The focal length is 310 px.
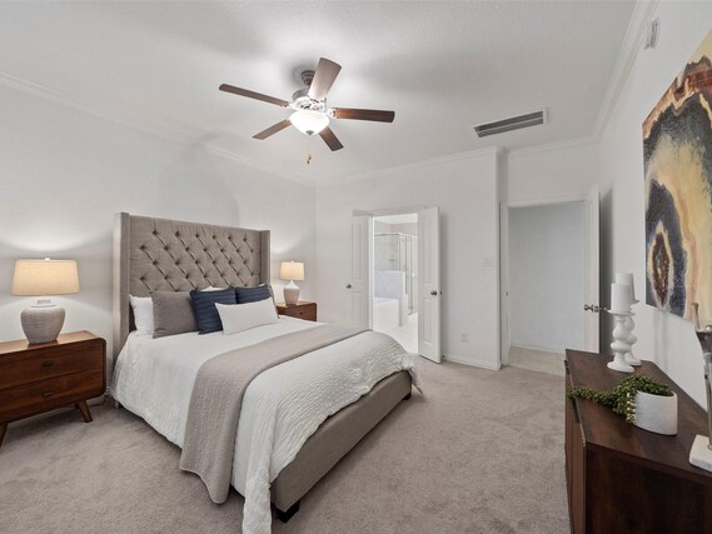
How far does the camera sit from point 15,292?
203 centimetres

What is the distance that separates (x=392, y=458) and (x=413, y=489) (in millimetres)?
277

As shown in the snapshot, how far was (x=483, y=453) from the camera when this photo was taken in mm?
2125

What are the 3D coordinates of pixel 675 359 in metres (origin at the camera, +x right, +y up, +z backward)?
(1.38, -0.40, -1.44)

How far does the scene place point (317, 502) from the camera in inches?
65.0

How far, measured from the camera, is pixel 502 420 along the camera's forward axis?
2562mm

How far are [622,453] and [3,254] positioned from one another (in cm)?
365

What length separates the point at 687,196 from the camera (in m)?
1.22

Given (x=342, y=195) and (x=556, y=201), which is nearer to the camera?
(x=556, y=201)

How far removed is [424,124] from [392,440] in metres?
2.82

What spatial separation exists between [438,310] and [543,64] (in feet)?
8.64

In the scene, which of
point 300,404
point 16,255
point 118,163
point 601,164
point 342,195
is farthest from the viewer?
point 342,195

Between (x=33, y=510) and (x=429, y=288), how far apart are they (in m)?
3.79

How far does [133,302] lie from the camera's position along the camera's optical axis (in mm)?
2693

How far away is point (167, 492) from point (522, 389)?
309cm

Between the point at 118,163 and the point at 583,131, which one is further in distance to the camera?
the point at 583,131

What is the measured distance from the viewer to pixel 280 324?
3046 mm

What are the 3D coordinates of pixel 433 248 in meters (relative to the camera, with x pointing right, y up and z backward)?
(0.97, 0.24, -4.05)

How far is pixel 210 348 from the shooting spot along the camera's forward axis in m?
2.20

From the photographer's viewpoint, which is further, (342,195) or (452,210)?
(342,195)

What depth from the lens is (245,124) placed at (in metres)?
3.04

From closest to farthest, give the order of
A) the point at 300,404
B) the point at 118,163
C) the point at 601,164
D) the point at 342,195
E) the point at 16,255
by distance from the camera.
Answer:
the point at 300,404, the point at 16,255, the point at 118,163, the point at 601,164, the point at 342,195

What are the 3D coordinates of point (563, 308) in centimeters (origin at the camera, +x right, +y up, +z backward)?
(286, -57, -450)
